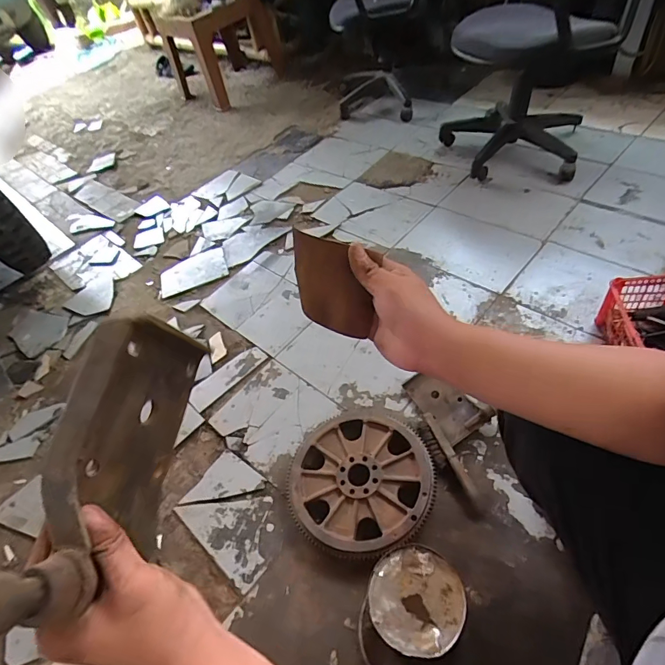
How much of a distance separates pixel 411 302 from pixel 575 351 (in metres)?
0.16

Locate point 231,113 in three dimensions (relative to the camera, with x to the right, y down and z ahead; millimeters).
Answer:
(-485, -1050, 2036)

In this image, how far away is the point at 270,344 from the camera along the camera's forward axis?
1222 mm

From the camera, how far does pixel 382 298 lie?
0.40m

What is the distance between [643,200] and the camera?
1.09 m

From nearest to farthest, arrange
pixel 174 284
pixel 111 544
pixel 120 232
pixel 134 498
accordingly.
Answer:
pixel 111 544 < pixel 134 498 < pixel 174 284 < pixel 120 232

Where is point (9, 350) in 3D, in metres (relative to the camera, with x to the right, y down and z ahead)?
(-1.022, 0.055, 1.343)

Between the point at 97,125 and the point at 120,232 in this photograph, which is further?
the point at 97,125

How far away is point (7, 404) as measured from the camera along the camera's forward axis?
121.6 cm

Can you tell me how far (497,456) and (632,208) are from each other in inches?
29.17

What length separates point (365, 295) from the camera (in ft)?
1.43

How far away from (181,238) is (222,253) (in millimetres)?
213

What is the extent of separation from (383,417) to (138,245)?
1.18 metres

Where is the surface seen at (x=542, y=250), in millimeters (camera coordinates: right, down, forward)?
(554, -216, 1118)

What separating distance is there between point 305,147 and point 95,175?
38.11 inches

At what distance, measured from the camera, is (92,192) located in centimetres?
183.9

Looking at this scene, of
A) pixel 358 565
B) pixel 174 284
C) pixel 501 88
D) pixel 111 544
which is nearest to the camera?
pixel 111 544

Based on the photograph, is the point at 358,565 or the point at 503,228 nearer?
the point at 358,565

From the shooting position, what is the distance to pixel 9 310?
146.1cm

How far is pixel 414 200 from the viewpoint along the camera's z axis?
1394 millimetres

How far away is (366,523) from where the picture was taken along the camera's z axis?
0.85m

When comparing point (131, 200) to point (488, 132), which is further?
point (131, 200)

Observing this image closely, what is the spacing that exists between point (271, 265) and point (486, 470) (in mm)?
908
